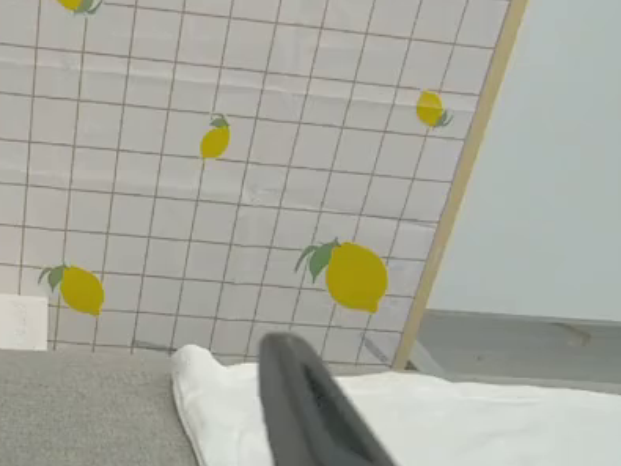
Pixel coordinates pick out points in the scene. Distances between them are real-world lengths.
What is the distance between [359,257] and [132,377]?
24.31 inches

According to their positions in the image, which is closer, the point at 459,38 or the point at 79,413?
the point at 79,413

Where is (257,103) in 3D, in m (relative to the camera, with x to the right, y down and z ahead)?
(-0.060, -0.143, 0.888)

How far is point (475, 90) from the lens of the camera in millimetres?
962

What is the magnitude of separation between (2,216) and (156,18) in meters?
0.276

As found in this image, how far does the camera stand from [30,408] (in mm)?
350

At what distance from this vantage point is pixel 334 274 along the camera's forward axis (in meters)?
1.002

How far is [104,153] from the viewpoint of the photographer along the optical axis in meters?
0.856

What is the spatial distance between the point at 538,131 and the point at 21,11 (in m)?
0.746

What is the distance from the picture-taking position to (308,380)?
0.386 ft

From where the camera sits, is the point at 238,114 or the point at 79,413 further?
the point at 238,114

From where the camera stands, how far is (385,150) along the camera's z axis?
3.143ft

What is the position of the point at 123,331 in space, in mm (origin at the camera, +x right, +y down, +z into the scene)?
(-227, 120, 948)

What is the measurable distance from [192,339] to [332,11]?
0.411 metres

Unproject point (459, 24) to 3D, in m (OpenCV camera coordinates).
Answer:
(0.149, -0.219, 0.926)

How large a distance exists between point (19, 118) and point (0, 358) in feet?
1.592

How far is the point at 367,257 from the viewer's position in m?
1.006

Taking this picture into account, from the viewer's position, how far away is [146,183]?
0.885 m

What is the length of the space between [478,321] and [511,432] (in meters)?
0.911

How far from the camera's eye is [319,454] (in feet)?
0.339
